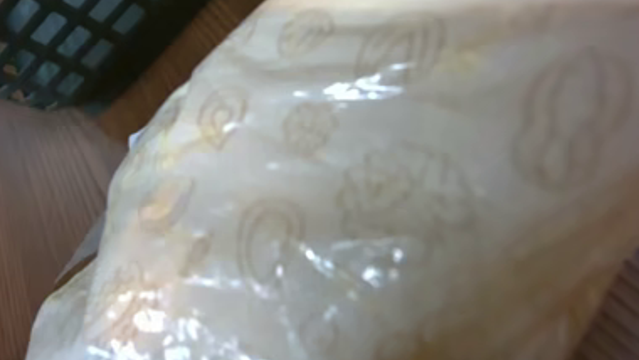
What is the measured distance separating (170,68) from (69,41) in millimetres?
82

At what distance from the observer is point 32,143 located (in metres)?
0.495

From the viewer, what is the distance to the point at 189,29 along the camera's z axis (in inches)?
16.83

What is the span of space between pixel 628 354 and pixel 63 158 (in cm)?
42.4

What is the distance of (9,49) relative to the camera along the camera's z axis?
352 millimetres

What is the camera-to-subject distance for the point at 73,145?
46.1 cm

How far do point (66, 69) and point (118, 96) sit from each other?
0.062 m

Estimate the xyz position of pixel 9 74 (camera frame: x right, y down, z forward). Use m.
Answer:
(-0.229, -0.077, 0.369)

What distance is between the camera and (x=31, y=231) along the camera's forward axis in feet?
1.497

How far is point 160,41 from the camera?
42.4 centimetres

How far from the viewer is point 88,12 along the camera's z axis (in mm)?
361

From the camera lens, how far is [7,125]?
1.732 feet

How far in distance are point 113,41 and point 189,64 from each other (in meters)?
0.061

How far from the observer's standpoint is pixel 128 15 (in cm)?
38.3

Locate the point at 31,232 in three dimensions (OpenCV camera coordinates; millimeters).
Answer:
(-254, 48, 455)

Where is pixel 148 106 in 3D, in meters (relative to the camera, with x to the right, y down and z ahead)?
(-0.139, -0.059, 0.425)
